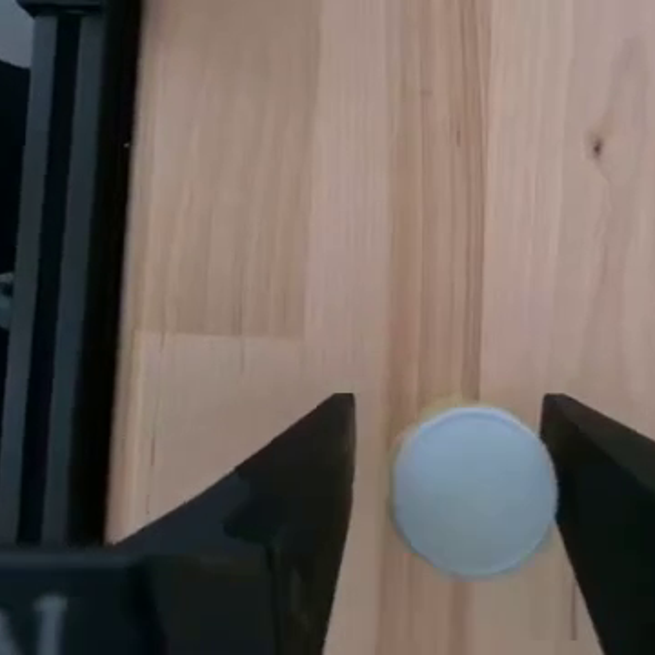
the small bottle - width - 2.6cm.
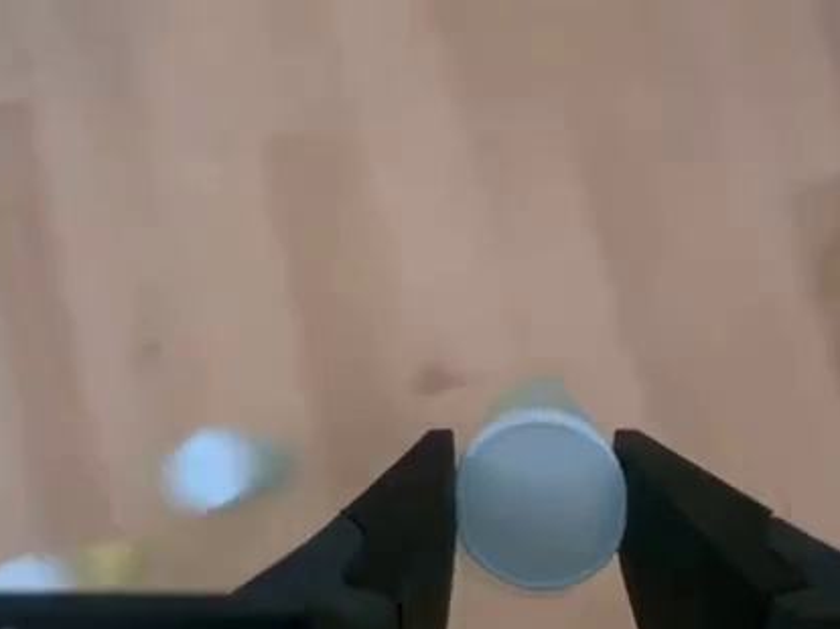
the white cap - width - 2.4cm.
